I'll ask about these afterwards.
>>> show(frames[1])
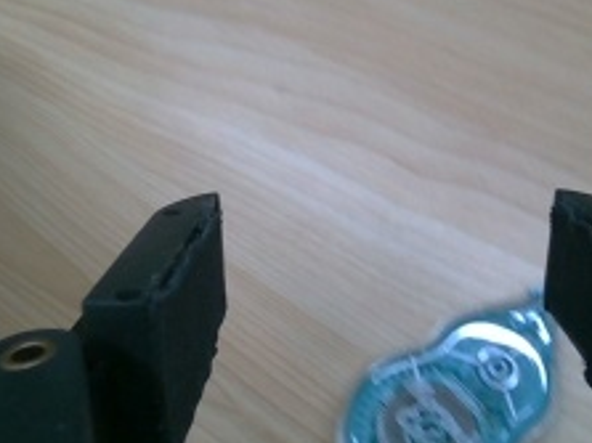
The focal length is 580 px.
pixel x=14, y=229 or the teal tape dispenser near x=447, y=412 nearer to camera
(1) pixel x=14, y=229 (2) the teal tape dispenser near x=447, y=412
(2) the teal tape dispenser near x=447, y=412
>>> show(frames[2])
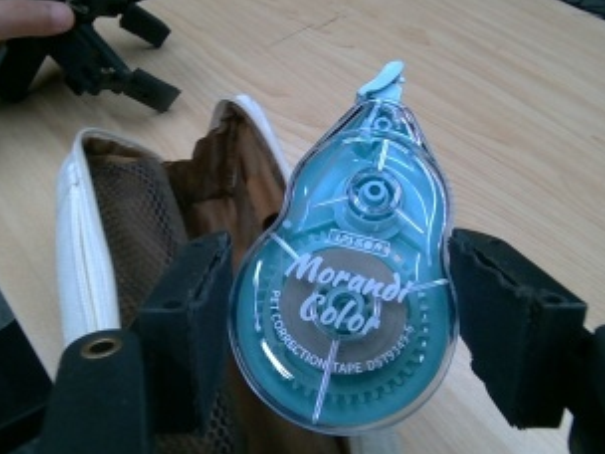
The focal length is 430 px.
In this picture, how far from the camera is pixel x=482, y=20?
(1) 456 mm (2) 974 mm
(1) 456 mm
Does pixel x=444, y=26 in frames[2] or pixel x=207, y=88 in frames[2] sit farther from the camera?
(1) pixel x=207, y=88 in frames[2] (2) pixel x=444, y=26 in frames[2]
(2) pixel x=444, y=26 in frames[2]
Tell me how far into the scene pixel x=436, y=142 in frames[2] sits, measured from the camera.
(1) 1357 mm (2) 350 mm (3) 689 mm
(2) 350 mm
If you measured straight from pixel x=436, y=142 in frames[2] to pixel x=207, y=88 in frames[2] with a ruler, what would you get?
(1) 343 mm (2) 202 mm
(2) 202 mm
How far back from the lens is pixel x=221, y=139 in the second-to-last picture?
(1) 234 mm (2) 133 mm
(1) 234 mm
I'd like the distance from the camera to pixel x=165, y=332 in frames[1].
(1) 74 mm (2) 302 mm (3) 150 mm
(1) 74 mm
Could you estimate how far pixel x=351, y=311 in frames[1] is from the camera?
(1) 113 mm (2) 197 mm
(2) 197 mm
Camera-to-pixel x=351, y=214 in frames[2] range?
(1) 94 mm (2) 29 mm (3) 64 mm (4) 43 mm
(1) 94 mm
